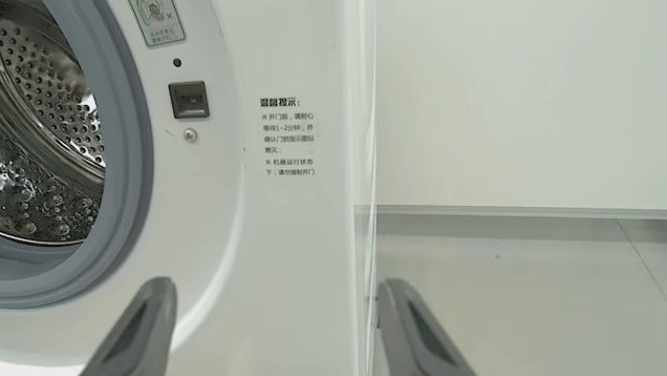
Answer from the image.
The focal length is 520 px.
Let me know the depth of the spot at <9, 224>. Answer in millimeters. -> I'd say 481 mm.
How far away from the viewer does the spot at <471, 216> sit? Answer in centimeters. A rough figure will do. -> Maybe 107 cm.
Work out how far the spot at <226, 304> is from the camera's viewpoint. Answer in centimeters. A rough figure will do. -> It's about 33 cm away.
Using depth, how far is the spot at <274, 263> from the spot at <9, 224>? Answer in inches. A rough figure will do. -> About 13 in, straight-line.
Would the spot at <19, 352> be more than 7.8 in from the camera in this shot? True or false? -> True.
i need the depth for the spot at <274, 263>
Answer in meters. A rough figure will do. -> It's about 0.31 m away.
